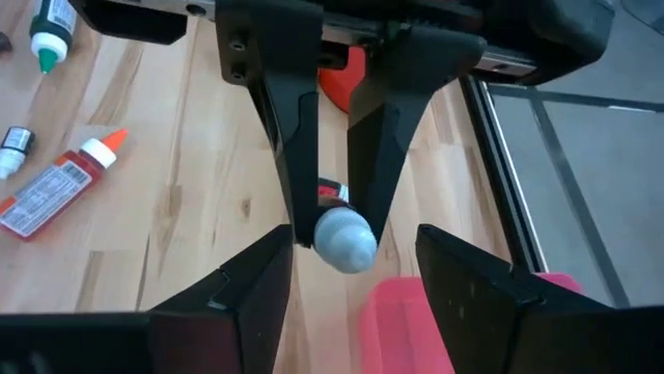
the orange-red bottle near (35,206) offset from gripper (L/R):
243 millimeters left
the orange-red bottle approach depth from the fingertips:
144 millimeters
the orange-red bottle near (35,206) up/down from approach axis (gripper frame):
52 millimeters down
